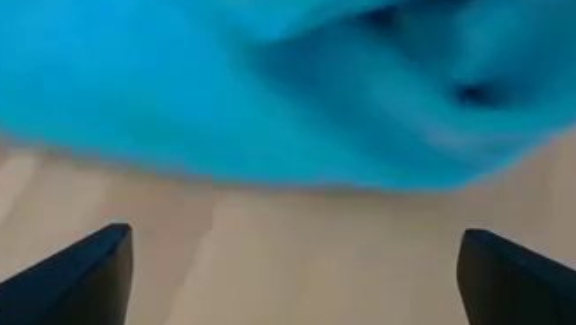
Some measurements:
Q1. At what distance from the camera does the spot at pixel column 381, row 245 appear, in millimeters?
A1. 253 millimeters

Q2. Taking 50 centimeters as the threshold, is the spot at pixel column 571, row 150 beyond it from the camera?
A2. no

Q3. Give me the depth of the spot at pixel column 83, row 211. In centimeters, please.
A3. 23.6 centimeters

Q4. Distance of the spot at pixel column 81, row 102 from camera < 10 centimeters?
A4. no

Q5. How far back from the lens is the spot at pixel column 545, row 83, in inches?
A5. 7.5 inches

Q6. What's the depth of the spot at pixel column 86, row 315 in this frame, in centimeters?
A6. 8.1 centimeters

